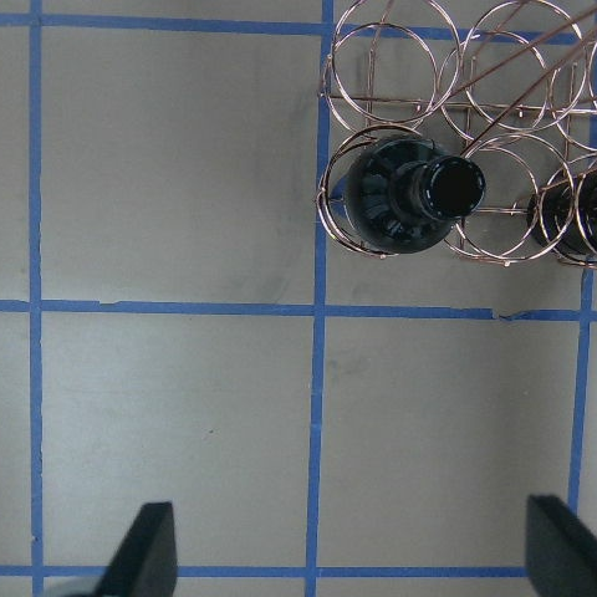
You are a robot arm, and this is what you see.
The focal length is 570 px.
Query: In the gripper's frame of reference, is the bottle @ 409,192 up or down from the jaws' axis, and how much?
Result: Go 0.098 m up.
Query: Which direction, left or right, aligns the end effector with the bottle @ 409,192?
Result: Right, as far as I can tell.
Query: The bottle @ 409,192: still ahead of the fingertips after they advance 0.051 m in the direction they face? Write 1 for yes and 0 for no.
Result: 1
